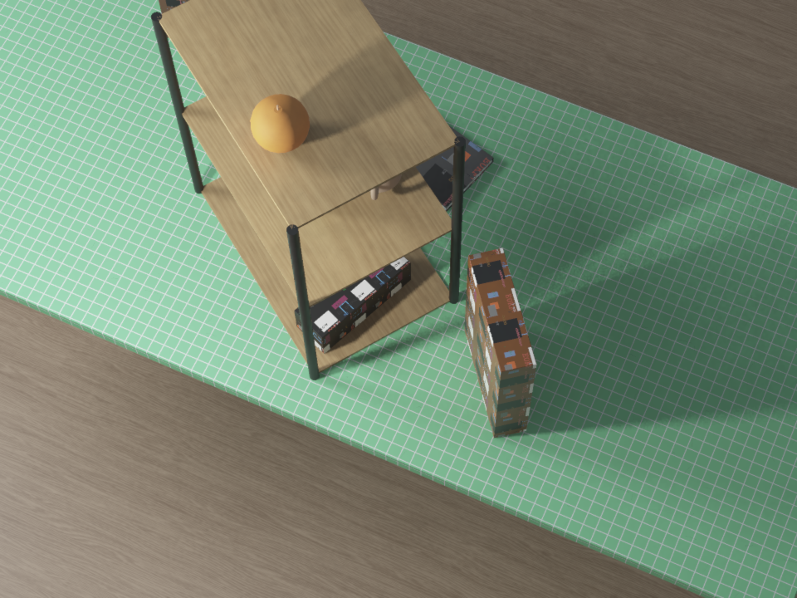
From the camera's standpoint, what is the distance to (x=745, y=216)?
119.24 inches

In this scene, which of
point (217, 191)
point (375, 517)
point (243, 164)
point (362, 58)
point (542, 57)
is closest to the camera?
point (362, 58)

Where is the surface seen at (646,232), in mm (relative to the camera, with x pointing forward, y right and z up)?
(3017, 434, 116)

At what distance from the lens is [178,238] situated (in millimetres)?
3025

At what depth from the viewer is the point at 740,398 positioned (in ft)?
9.468

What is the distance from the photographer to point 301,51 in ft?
8.345

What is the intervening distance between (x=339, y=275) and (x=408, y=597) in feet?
3.960

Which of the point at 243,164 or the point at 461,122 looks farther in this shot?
the point at 461,122

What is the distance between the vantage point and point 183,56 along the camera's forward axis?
2.542m

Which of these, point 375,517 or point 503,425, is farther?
point 375,517

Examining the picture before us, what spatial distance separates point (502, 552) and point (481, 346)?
1.066 meters

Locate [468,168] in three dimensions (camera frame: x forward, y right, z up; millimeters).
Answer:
(3058, 124, 232)

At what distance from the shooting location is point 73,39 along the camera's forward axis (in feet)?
10.502

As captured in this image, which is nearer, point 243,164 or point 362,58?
point 362,58

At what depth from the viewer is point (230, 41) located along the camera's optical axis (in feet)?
8.375

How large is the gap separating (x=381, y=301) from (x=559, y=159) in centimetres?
42.9

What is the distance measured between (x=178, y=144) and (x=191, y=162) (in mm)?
157

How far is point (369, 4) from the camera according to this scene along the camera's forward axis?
431.6cm

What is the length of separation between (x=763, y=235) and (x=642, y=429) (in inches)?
16.85

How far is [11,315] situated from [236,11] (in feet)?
5.280

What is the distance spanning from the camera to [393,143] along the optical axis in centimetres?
247.6

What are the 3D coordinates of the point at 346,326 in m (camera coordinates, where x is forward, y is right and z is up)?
(2.909, -0.088, -0.047)

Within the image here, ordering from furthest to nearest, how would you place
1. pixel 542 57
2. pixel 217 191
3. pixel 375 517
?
pixel 542 57, pixel 375 517, pixel 217 191
